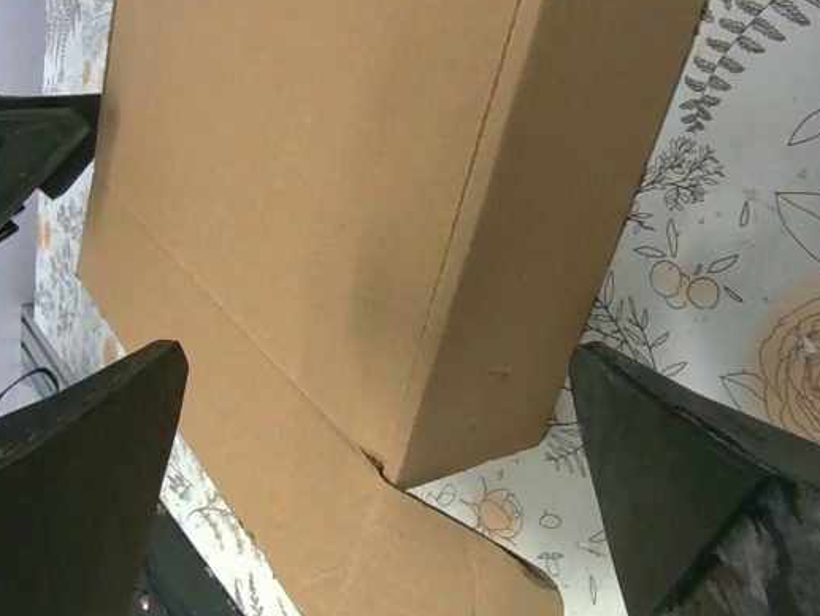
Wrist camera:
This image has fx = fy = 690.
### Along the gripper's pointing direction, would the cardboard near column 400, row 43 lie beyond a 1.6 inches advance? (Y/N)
Y.

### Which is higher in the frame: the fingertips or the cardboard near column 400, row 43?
The cardboard near column 400, row 43.

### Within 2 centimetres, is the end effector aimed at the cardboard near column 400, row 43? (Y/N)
N.

